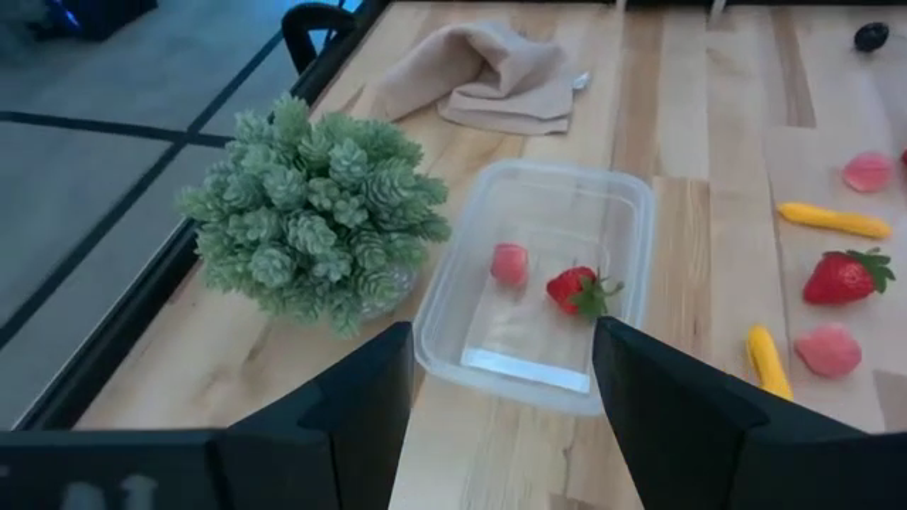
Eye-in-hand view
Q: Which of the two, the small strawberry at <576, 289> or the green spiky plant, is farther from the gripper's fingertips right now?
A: the small strawberry
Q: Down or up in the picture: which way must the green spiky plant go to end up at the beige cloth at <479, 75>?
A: up
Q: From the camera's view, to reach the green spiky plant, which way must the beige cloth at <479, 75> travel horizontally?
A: left
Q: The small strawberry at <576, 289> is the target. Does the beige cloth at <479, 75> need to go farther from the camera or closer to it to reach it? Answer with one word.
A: closer
